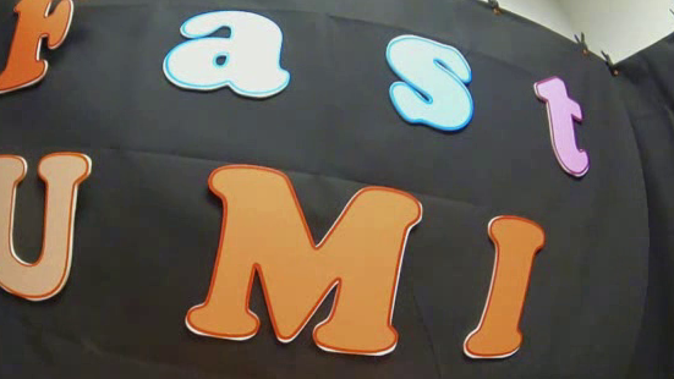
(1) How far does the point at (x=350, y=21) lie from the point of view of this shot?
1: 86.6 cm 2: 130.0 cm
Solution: 1: 86.6 cm
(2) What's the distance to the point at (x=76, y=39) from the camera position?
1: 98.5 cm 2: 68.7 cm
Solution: 2: 68.7 cm
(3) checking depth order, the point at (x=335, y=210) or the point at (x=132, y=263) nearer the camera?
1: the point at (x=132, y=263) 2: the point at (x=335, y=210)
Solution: 1: the point at (x=132, y=263)
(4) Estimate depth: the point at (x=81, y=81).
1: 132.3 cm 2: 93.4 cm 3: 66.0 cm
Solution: 3: 66.0 cm
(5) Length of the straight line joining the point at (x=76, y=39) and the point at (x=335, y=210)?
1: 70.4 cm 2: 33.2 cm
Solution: 1: 70.4 cm
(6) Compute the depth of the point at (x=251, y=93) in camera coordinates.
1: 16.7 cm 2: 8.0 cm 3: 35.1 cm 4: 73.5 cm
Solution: 4: 73.5 cm
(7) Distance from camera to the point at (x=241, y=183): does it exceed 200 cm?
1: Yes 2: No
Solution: 2: No
